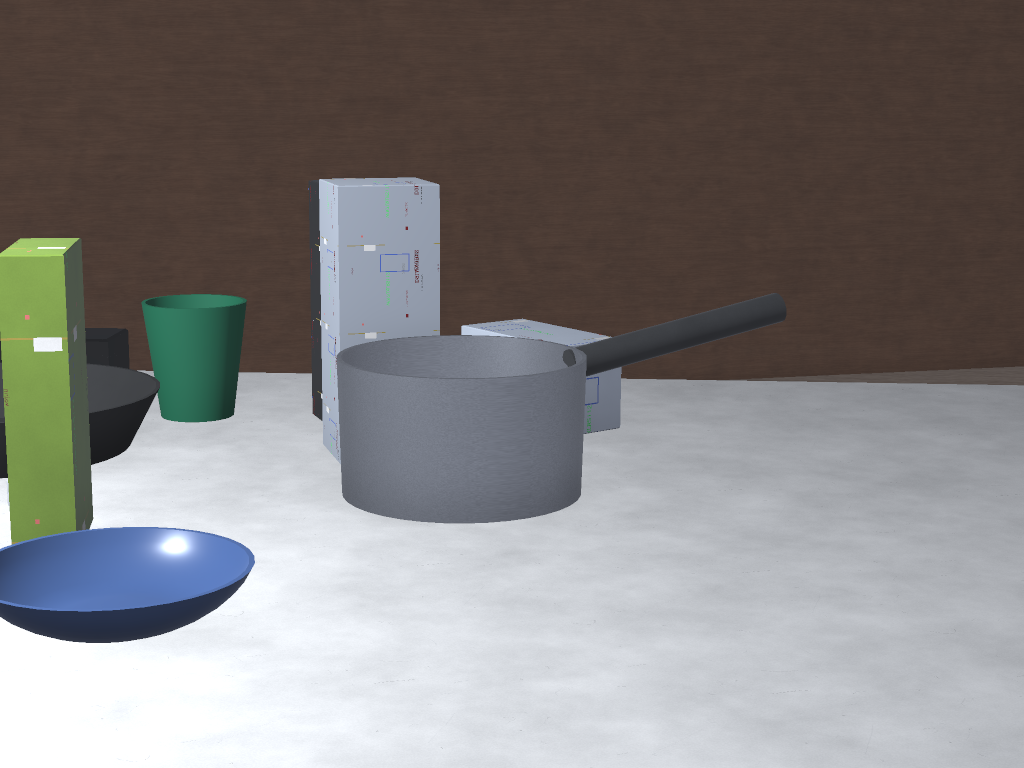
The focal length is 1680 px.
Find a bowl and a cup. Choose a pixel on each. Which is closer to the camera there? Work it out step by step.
Bowl: pixel (118, 581), depth ≈ 93.1 cm
Cup: pixel (195, 353), depth ≈ 135.0 cm
Comparison: 93.1 < 135.0
Closer to the camera: bowl
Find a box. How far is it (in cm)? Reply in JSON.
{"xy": [45, 387], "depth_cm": 96.9}
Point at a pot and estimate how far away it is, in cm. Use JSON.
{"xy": [489, 422], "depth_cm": 106.5}
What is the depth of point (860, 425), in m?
1.373
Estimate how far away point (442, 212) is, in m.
4.713
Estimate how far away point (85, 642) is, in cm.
84.4
